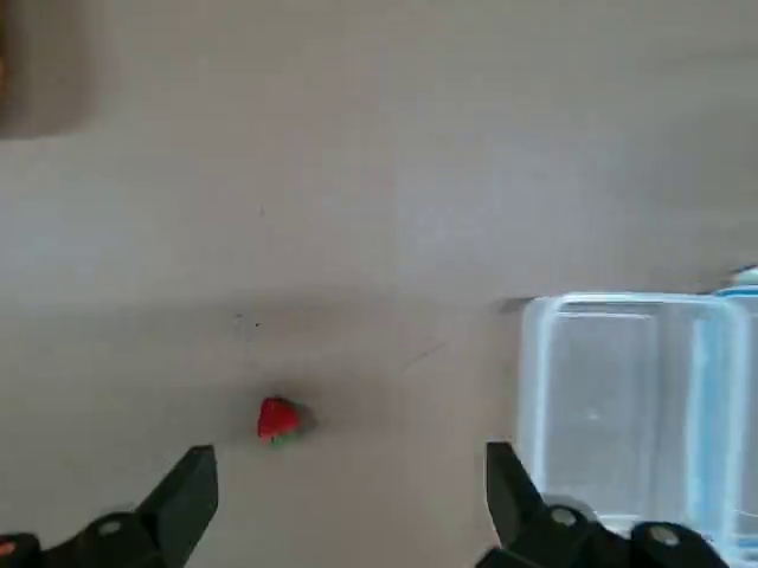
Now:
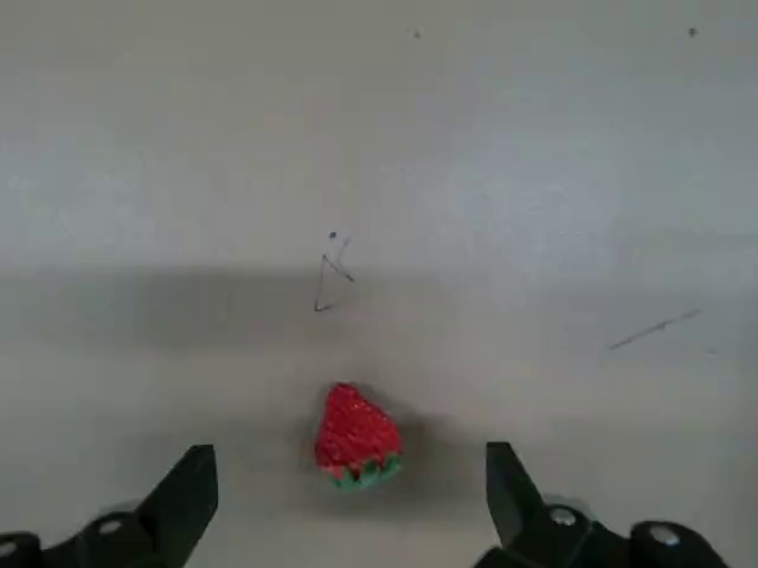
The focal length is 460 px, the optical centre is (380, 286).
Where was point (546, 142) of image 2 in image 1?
[358, 266]
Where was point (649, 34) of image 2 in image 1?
[402, 207]
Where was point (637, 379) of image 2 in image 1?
[420, 379]
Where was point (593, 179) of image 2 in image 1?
[384, 281]
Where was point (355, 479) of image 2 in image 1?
[275, 442]
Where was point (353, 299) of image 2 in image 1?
[271, 354]
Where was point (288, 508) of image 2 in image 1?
[250, 463]
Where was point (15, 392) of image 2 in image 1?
[108, 417]
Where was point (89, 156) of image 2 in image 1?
[132, 296]
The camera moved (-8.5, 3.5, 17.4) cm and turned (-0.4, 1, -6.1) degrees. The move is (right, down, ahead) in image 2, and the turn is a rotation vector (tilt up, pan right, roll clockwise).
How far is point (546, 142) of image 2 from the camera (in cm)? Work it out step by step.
Same point in image 1: (358, 266)
Lens distortion: small
With the camera's turn undone = (358, 266) rotated by (0.4, -1, 6.1) degrees = (352, 260)
Shift in x = 352 - 546 = -194 px
Pixels from centre = 352 - 380 = -28 px
Depth = (focal length * move right - pixels from centre * move ahead) / shift = (460 * (-8.5) - (-28) * 17.4) / (-194) = (-3910 - (-487.2)) / (-194) = -3422.8 / (-194) = 17.6 cm
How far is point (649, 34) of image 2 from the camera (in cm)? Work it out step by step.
Same point in image 1: (402, 207)
Lens distortion: small
With the camera's turn undone = (402, 207) rotated by (0.4, -1, 6.1) degrees = (402, 206)
Shift in x = 402 - 649 = -247 px
Pixels from centre = 402 - 380 = 22 px
Depth = (focal length * move right - pixels from centre * move ahead) / shift = (460 * (-8.5) - 22 * 17.4) / (-247) = (-3910 - 382.8) / (-247) = -4292.8 / (-247) = 17.4 cm
